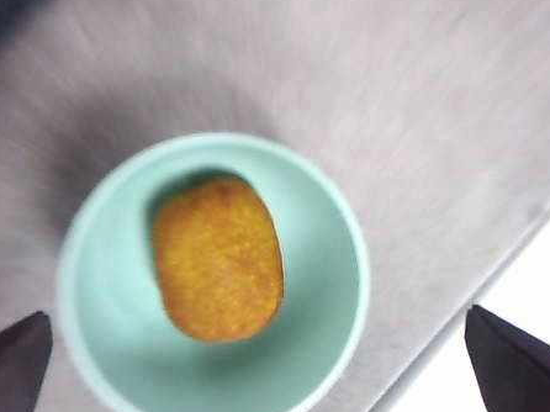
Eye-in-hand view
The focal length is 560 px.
> how far left or right do the fingers have to go to be in line with the yellowish fruit
left by 1.8 centimeters
> Along the gripper's pointing direction, would the yellowish fruit lie beyond a 20 centimeters advance?
no
